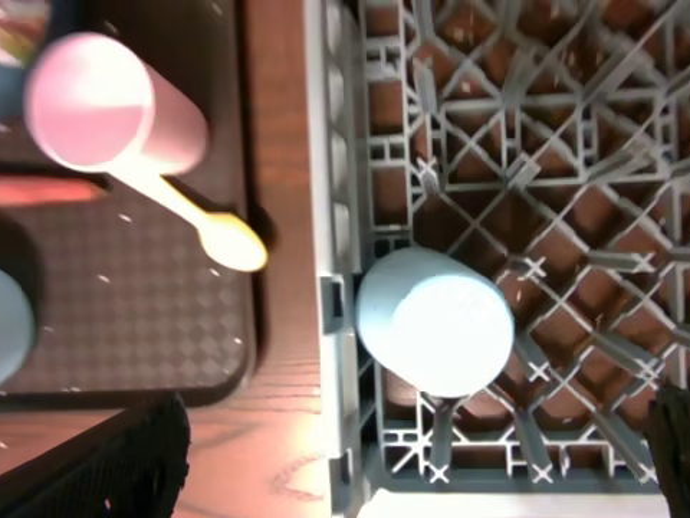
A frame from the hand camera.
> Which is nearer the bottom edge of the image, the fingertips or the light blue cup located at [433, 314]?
the fingertips
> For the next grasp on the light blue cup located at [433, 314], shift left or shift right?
right
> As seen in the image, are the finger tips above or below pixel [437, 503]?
above
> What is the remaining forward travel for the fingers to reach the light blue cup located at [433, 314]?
about 105 mm
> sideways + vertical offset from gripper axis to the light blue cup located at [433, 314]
right by 11 mm / down by 37 mm
